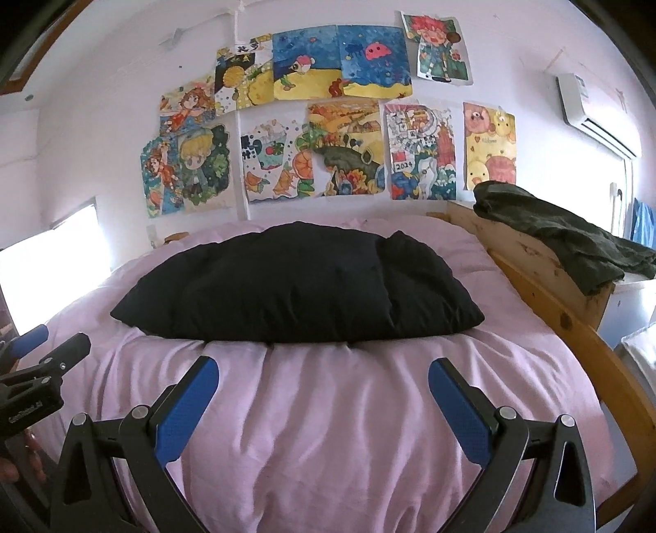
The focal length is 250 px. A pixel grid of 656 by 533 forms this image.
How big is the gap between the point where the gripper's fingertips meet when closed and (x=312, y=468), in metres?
0.111

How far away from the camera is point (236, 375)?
256 mm

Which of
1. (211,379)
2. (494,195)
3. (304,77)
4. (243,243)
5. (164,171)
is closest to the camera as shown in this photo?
(211,379)

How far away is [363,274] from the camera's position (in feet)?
1.032

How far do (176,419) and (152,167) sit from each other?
123.6 centimetres

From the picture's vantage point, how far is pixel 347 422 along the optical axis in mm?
197

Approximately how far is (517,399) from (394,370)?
135 millimetres

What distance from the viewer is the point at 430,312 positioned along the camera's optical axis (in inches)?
10.75

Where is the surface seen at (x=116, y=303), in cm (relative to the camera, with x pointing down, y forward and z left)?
(3.6, 36.8, 40.9)

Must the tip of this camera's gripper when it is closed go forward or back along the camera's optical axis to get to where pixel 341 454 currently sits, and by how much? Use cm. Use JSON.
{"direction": "forward", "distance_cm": 3.8}

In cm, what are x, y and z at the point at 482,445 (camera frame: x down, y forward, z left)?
(5.2, 5.8, -5.2)

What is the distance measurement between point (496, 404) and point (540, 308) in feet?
0.948

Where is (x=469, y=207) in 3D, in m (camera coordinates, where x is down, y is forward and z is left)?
(-0.248, 0.684, -0.465)

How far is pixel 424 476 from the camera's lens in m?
0.140

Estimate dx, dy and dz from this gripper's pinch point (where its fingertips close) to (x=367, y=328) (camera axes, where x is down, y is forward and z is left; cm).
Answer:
(1.2, 15.0, -4.8)

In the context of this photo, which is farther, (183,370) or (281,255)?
(281,255)

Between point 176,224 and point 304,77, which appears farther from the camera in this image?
point 176,224

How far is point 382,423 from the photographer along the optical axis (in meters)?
0.190

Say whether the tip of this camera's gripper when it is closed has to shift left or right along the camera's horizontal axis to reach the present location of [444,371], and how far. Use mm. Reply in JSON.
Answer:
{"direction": "right", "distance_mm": 51}

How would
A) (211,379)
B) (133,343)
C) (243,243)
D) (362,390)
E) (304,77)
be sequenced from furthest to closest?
(304,77) → (243,243) → (133,343) → (362,390) → (211,379)

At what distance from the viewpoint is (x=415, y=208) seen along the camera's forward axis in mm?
904

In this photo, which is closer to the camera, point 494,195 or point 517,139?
point 494,195

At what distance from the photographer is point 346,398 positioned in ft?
0.731

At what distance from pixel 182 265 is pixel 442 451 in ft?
1.536

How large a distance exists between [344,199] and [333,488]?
35.81 inches

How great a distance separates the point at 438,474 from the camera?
0.138 metres

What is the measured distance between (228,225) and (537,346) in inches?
35.51
